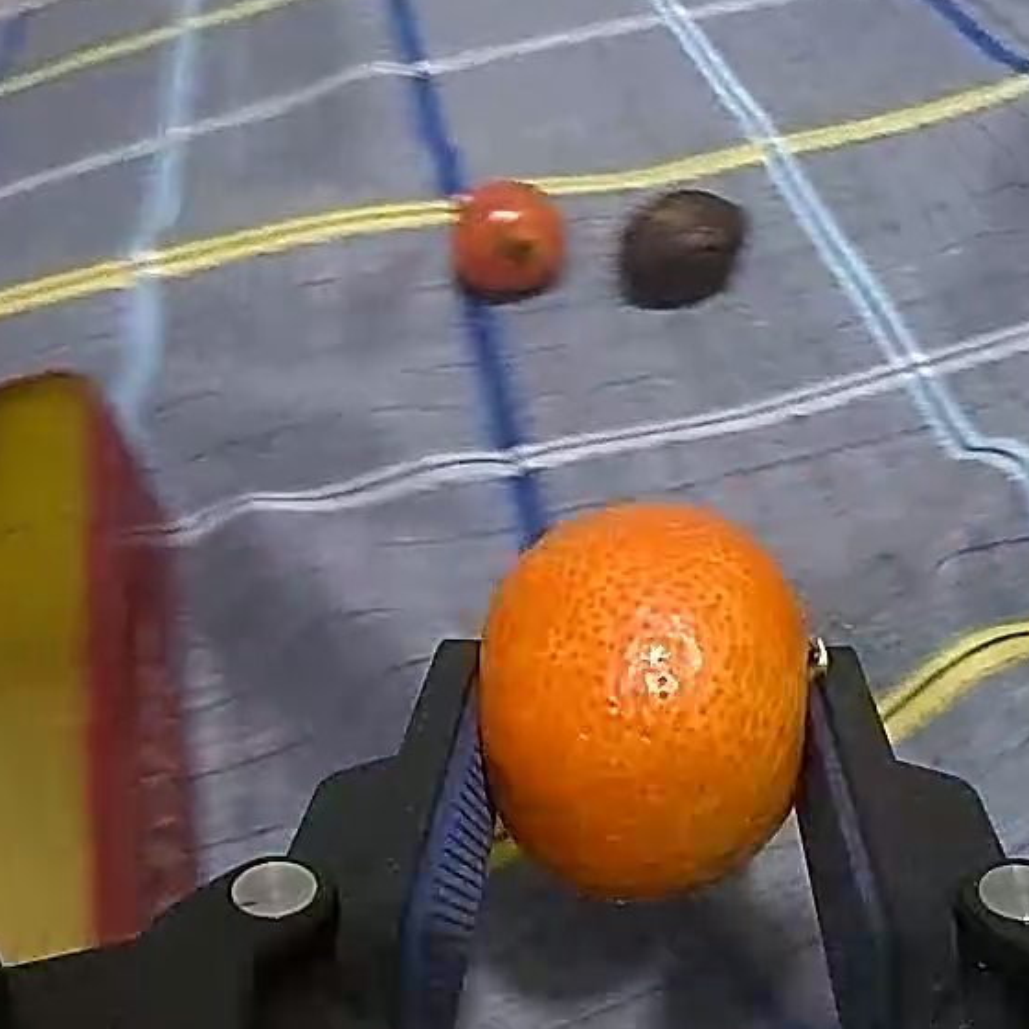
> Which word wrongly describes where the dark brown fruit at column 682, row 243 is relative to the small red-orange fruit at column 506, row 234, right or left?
left
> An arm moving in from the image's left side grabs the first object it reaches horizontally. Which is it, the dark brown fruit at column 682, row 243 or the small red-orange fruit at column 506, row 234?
the small red-orange fruit
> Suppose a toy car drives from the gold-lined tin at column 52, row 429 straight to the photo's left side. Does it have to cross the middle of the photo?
no
